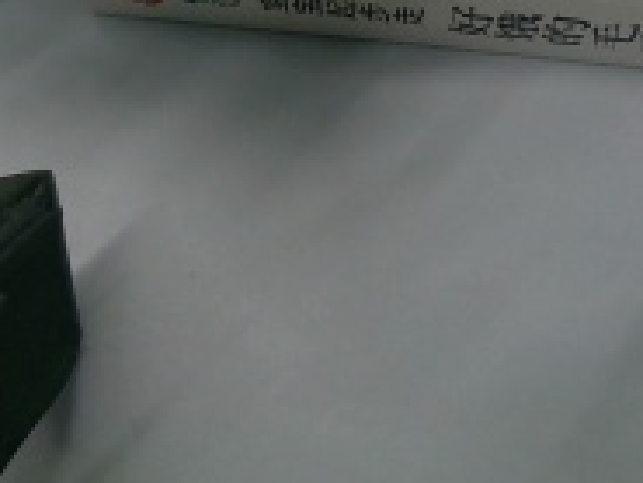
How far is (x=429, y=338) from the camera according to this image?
3.76 inches

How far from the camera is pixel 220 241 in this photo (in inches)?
4.04

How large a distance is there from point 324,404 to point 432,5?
5.5 centimetres

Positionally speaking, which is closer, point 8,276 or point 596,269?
point 8,276

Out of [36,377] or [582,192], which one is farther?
[582,192]

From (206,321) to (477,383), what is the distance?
3.5 centimetres

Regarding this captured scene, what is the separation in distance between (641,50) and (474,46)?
2.4cm

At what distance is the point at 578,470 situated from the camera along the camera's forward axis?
0.290ft

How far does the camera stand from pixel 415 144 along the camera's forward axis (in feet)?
0.35

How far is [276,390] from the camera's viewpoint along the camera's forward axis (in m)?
0.10

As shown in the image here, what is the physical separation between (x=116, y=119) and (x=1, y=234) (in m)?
0.04

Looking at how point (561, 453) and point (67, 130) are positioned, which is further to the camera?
point (67, 130)

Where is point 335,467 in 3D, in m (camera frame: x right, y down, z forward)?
(0.002, 0.027, 0.091)

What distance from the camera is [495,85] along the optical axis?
4.26 inches

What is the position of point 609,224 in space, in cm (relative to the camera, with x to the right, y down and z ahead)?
(3.9, -0.2, 9.9)

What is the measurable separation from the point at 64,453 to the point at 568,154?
0.08 m

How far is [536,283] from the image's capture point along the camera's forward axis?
0.10m

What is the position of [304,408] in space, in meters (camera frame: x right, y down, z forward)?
(-0.002, 0.020, 0.094)

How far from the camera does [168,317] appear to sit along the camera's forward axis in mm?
99

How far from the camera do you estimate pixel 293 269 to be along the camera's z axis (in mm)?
100
